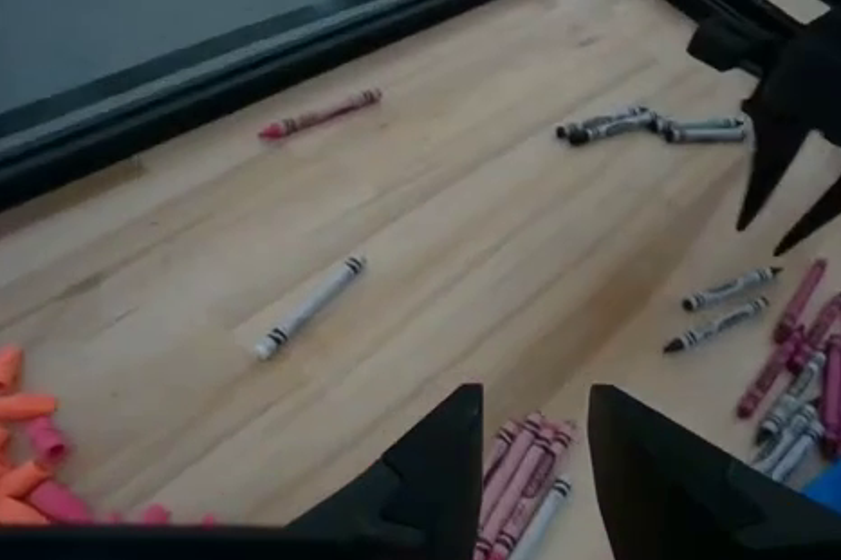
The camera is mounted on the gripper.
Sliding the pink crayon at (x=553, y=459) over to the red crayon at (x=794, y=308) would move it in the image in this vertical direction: up.
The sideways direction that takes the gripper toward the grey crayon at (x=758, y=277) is right.
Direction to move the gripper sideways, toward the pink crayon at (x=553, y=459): right.
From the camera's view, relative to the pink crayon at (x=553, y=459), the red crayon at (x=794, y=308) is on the right.
